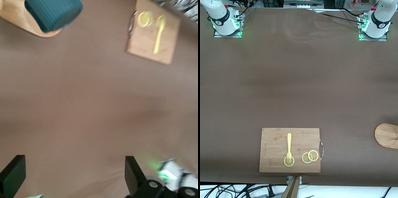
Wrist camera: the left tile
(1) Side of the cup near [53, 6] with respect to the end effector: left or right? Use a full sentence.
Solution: The side of the gripper that the cup near [53, 6] is on is the left.
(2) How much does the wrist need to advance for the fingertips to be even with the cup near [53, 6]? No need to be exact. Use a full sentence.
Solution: Counting only the direction the gripper points, the cup near [53, 6] is ahead of the jaw tips by 12 cm.
